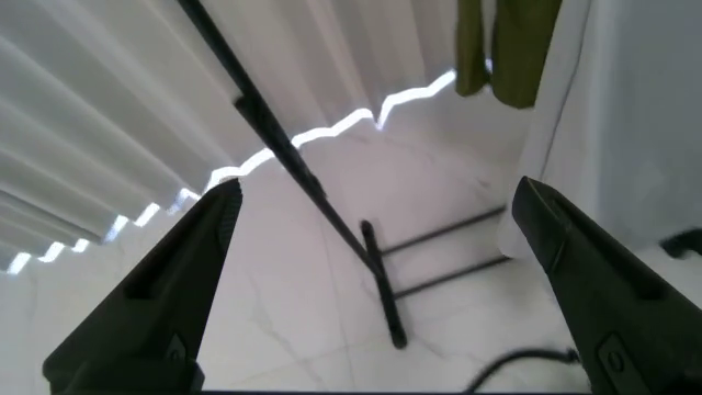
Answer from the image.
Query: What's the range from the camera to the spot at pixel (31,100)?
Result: 106.7 cm.
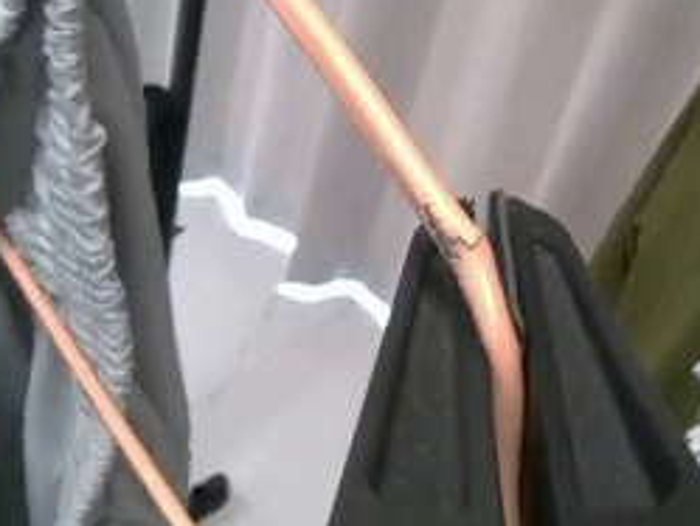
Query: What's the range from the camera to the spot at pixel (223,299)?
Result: 172.2 cm.
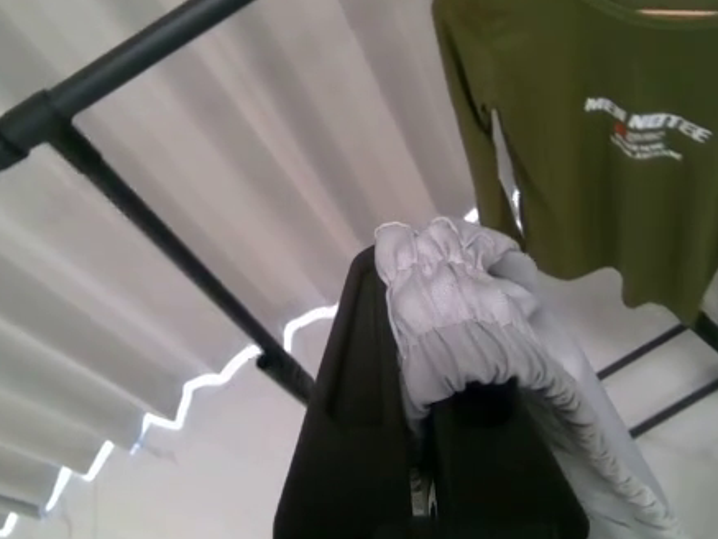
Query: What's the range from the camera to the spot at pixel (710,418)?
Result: 110.4 cm.
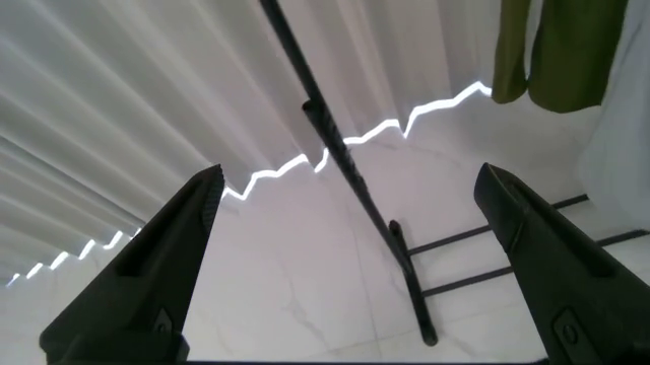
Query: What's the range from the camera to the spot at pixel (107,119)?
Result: 119.9 cm.
